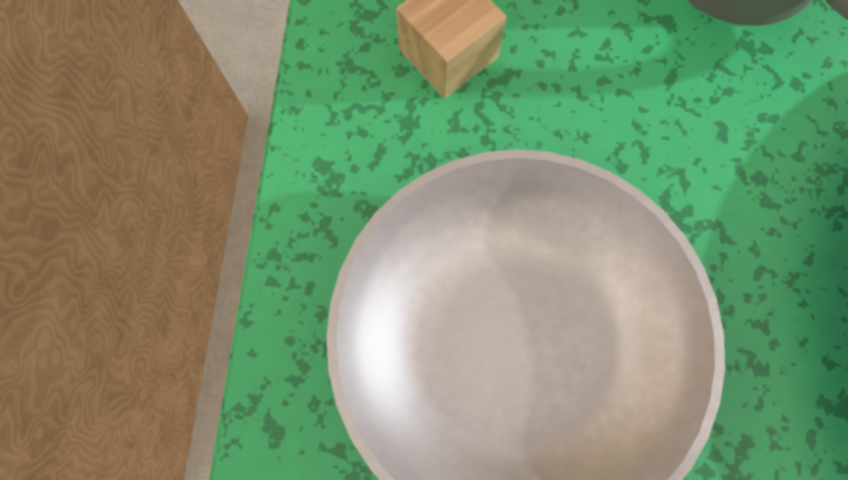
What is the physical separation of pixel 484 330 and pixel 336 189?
75 mm

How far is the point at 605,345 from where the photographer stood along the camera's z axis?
220 millimetres

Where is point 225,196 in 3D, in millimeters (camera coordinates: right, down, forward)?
(-341, -75, 1111)

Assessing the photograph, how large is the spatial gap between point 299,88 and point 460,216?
0.271ft

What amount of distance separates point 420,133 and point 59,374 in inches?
23.04

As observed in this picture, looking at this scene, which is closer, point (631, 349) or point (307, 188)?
point (631, 349)

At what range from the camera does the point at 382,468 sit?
19.0cm

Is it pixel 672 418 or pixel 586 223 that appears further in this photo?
pixel 586 223

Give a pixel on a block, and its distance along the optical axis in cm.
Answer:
(450, 39), 22.4 cm

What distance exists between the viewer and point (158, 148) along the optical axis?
838 millimetres

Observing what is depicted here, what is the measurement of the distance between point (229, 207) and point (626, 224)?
1.008 meters

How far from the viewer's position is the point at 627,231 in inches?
8.59

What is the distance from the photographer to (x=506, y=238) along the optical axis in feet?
0.750

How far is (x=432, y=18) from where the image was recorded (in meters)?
0.226

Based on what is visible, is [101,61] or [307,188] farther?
[101,61]

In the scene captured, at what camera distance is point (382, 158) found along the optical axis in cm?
24.2

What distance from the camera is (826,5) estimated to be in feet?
0.846

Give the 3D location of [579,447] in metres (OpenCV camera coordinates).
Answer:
(0.051, 0.067, 0.210)
